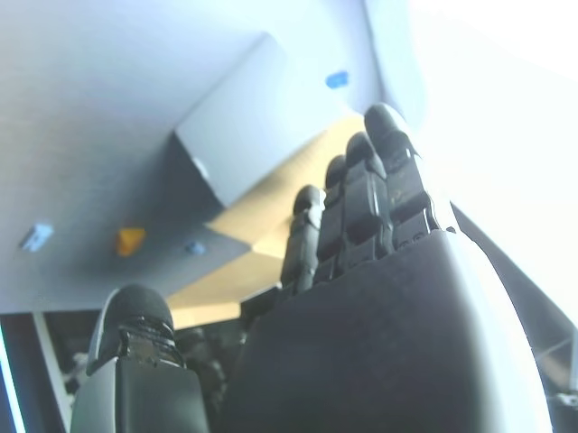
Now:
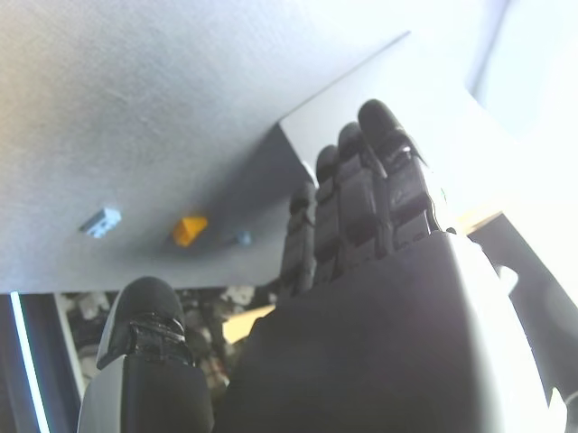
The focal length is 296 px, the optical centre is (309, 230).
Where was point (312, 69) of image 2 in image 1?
[186, 80]
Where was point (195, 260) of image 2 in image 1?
[152, 273]
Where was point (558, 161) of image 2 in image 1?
[457, 132]
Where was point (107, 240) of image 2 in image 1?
[46, 254]
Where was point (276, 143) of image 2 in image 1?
[184, 150]
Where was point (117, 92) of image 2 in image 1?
[9, 119]
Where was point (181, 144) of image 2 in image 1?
[85, 158]
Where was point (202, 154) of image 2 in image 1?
[111, 166]
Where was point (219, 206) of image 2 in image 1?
[151, 215]
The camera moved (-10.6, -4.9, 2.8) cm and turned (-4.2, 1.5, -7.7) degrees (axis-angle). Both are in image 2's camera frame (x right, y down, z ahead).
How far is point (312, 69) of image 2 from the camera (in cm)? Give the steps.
Same point in image 1: (186, 80)
Lens distortion: small
Corrected for the turn = (186, 80) rotated by (4.2, -1.5, 7.7) degrees = (195, 33)
Disparity in x = 195 − 312 = -117 px
Pixels from centre = 195 − 309 = -114 px
Depth = (focal length × move right − pixels from centre × move ahead) ÷ disparity = (296 × (-10.6) − (-114) × 2.8) ÷ (-117) = (-3137.6 − (-319.2)) ÷ (-117) = -2818.4 ÷ (-117) = 24.1 cm
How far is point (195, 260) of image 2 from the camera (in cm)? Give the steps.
Same point in image 1: (152, 273)
Lens distortion: small
Corrected for the turn = (152, 273) rotated by (4.2, -1.5, 7.7) degrees = (140, 229)
Disparity in x = 140 − 195 = -55 px
Pixels from centre = 140 − 309 = -169 px
Depth = (focal length × move right − pixels from centre × move ahead) ÷ disparity = (296 × (-10.6) − (-169) × 2.8) ÷ (-55) = (-3137.6 − (-473.2)) ÷ (-55) = -2664.4 ÷ (-55) = 48.4 cm
